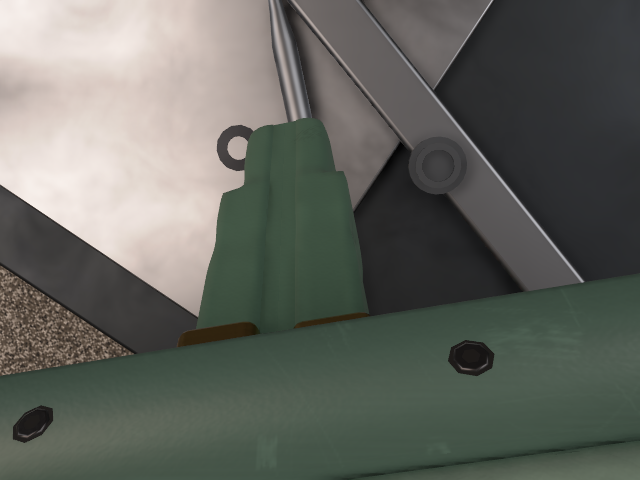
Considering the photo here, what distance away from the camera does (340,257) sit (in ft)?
0.317

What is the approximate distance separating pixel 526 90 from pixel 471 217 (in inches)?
3.52

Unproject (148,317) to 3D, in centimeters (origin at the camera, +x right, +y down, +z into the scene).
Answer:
(-12.7, 5.8, 41.3)

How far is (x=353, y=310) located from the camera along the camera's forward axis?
8.6 cm

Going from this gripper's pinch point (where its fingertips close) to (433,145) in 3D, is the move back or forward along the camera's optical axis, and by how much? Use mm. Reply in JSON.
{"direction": "forward", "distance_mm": 193}

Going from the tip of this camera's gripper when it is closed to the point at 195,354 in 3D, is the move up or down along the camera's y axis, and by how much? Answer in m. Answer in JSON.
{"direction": "down", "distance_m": 0.037}

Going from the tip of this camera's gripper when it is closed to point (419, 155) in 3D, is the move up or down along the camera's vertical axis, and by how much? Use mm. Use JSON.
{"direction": "up", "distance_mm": 29}

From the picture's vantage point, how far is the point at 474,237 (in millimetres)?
377

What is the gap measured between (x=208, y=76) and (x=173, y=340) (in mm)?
192

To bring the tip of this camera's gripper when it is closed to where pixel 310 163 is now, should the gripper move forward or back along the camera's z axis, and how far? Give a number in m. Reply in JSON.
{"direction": "back", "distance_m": 0.026}

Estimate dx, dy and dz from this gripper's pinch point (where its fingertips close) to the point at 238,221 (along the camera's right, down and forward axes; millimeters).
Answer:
(-9, 19, -39)

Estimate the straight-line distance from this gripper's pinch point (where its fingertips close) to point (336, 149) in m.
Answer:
0.224

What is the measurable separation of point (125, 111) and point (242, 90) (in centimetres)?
8.4

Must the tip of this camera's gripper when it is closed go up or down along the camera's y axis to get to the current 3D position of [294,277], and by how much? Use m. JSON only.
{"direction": "down", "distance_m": 0.030}

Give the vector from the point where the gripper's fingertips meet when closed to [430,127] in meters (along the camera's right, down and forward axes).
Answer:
(0.078, -0.049, 0.204)

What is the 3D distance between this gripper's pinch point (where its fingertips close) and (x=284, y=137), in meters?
0.013

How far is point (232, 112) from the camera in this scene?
37.6cm

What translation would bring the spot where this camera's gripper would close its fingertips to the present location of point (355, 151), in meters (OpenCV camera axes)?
(0.031, -0.036, 0.219)

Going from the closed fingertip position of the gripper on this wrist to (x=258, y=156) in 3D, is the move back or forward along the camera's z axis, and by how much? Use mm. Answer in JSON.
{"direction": "back", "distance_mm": 19}

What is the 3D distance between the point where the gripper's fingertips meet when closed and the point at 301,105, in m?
0.211
